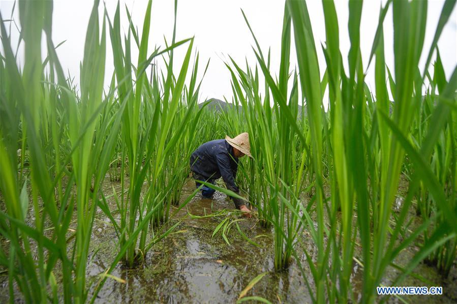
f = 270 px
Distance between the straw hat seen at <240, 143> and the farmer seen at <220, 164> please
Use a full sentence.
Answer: The real-world distance between the straw hat seen at <240, 143> and the farmer seen at <220, 164> is approximately 1.4 feet.
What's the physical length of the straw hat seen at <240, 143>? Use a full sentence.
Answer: The longest measurement of the straw hat seen at <240, 143> is around 1.1 feet.
